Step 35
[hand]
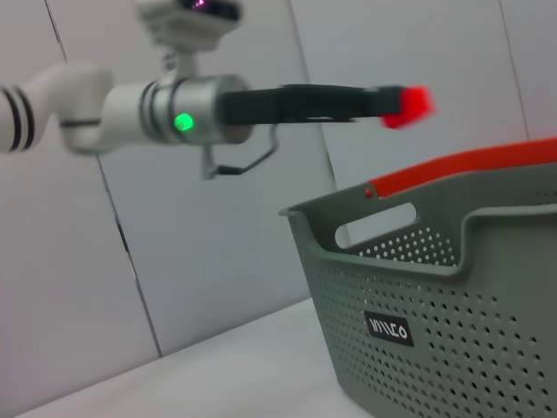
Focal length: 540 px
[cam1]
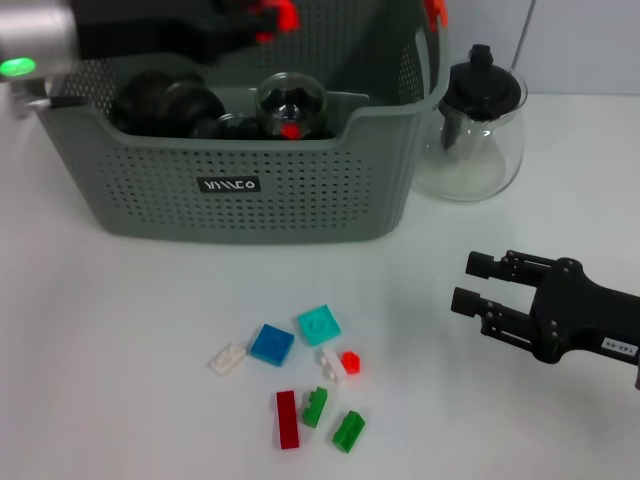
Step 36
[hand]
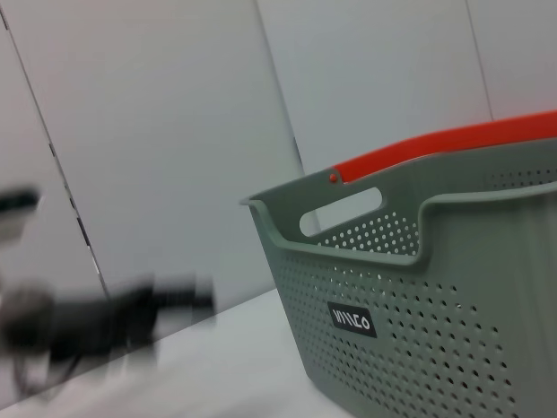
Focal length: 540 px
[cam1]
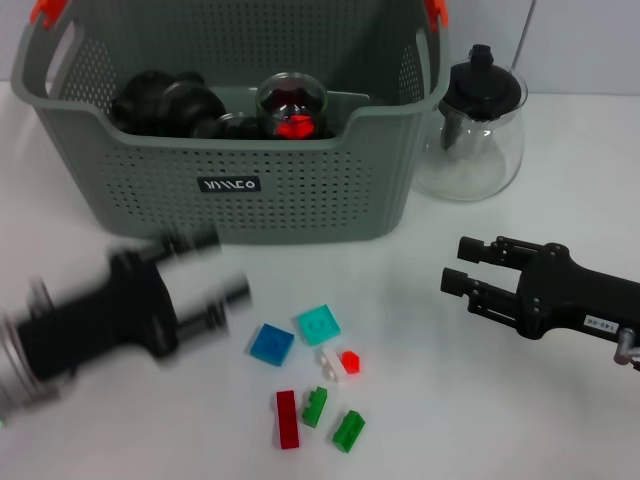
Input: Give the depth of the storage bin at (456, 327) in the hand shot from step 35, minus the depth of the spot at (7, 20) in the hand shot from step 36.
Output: -0.423 meters
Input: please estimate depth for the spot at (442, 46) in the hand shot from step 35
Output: 0.663 meters
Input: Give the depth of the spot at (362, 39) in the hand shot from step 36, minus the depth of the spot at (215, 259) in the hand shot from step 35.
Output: -0.174 meters
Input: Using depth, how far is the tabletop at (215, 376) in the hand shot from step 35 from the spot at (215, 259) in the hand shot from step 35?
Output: 0.228 meters
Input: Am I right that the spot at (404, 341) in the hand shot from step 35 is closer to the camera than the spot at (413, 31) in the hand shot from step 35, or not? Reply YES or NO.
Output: YES
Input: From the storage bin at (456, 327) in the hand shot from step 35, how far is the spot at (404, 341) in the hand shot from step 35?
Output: 0.063 meters
